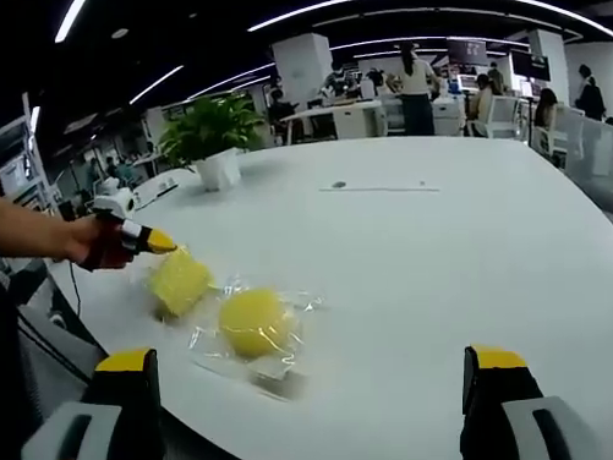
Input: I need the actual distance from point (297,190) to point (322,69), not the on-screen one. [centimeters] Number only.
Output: 533.9
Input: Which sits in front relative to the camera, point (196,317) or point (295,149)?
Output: point (196,317)
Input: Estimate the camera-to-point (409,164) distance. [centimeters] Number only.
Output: 70.3
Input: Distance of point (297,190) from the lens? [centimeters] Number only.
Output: 68.9
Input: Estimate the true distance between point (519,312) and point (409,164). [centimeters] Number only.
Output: 56.9
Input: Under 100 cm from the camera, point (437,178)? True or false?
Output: true
